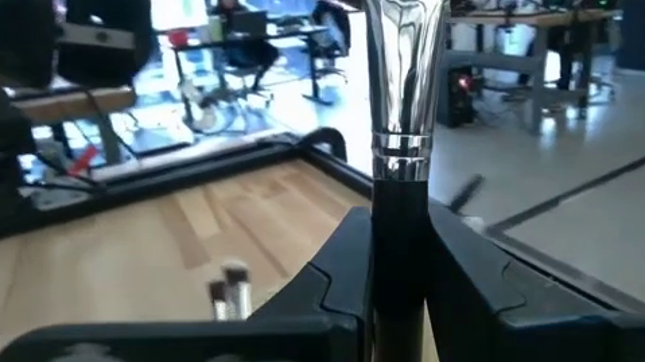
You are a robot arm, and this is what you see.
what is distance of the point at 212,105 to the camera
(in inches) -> 152.7 inches
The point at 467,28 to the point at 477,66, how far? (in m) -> 0.487 metres
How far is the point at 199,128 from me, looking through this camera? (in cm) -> 372.9 centimetres
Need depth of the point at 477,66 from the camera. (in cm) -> 330.5 centimetres
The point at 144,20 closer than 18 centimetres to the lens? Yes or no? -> no
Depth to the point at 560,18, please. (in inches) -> 109.1 inches
